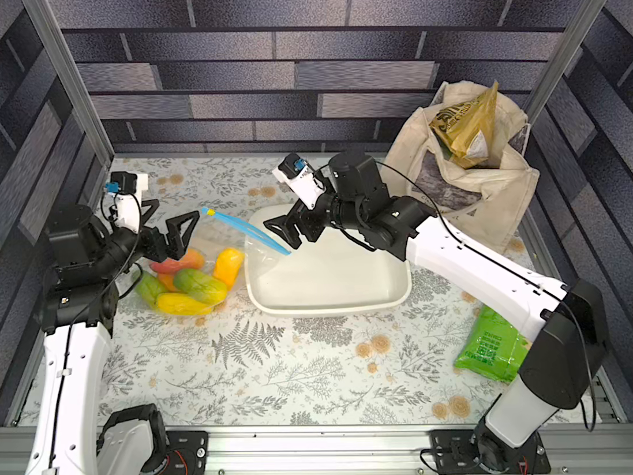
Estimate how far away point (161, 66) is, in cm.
105.0
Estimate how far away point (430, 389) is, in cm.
82.8
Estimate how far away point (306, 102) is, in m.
1.146
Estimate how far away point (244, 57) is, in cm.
103.7
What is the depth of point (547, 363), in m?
0.457
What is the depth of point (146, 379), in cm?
84.0
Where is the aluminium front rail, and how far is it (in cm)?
(335, 456), 77.4 cm
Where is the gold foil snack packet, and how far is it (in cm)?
(461, 129), 94.8 cm
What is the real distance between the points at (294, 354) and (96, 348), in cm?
47.6
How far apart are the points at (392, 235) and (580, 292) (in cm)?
21.8
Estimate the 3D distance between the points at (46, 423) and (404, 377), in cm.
65.4
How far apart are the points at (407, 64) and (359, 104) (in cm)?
16.2
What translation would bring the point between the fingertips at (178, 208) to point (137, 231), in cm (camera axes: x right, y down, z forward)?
-3.9, 3.3, -9.1
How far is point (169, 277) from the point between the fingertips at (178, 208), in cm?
23.5
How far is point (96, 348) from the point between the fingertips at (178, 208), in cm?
29.2
